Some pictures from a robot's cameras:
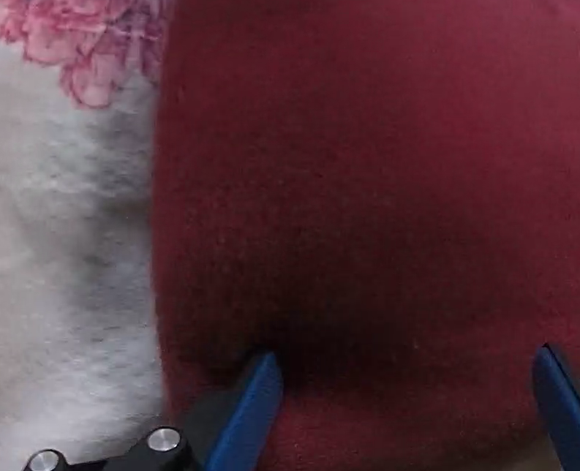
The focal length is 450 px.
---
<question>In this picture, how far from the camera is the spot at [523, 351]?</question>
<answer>121 millimeters.</answer>
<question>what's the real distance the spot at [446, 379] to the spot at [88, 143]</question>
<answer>122 millimeters.</answer>
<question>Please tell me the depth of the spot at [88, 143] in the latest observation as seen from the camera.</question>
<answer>119 millimeters.</answer>
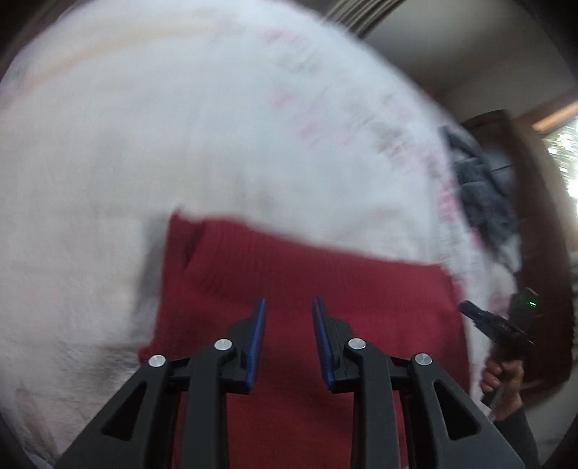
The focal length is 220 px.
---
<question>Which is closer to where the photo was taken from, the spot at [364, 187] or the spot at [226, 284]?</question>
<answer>The spot at [226, 284].</answer>
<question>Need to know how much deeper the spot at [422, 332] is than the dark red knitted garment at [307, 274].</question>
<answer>55 millimeters.</answer>
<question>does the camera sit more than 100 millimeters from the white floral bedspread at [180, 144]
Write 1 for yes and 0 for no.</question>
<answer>1</answer>
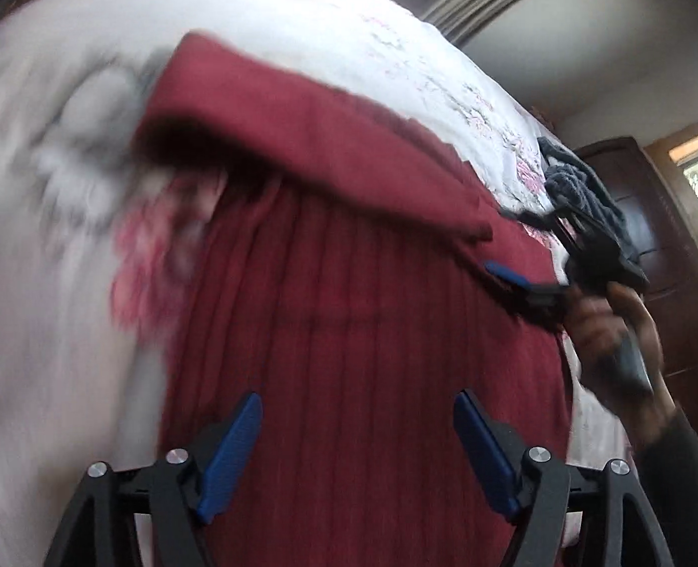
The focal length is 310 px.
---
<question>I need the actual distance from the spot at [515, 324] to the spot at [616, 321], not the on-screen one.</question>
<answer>117 millimeters.</answer>
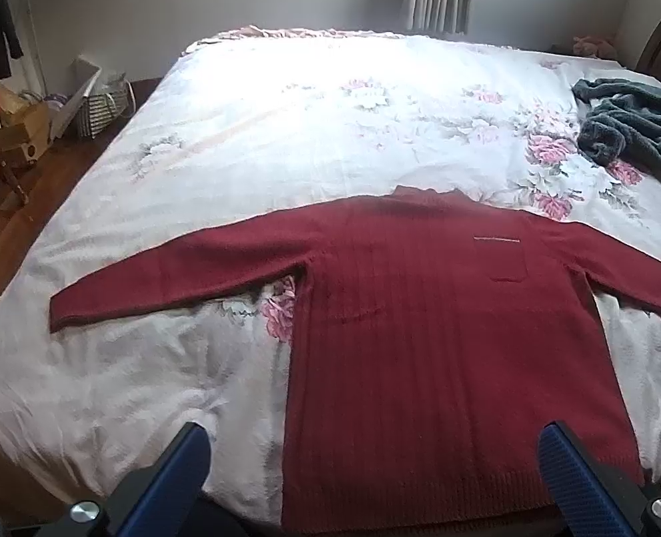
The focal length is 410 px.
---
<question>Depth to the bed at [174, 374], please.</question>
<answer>494 millimeters.</answer>
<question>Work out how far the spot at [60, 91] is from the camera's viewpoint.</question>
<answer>1922 millimeters.</answer>
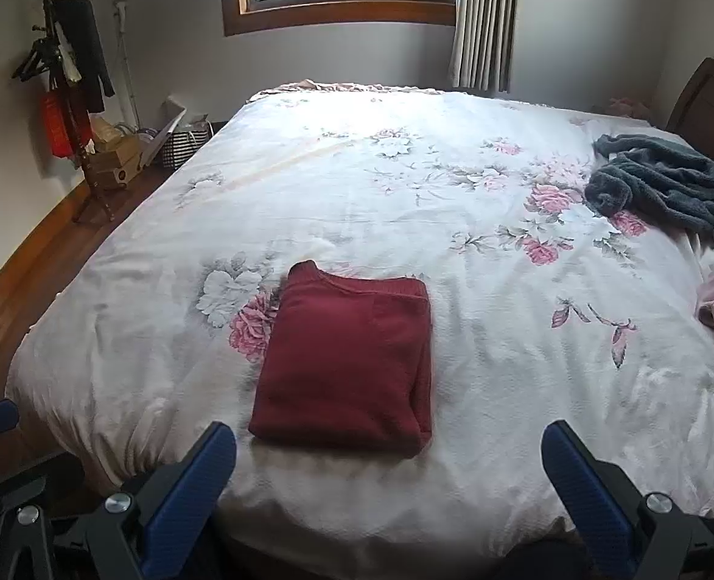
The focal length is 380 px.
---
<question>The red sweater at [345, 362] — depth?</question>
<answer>491 millimeters.</answer>
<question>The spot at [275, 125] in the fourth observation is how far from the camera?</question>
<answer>963 millimeters.</answer>
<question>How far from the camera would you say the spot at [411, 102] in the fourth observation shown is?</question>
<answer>1066 millimeters.</answer>
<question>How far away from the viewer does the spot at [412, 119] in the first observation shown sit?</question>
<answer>113 millimeters.</answer>
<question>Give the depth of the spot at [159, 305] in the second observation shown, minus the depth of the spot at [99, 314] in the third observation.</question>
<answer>22 millimeters.</answer>
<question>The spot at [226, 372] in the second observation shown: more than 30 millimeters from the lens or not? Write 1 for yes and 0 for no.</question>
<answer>1</answer>
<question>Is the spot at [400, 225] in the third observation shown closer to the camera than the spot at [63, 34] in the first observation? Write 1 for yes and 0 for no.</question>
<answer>0</answer>
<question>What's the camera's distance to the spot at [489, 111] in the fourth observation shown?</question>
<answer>1030 millimeters.</answer>
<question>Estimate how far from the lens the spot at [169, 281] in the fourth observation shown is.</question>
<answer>593 millimeters.</answer>
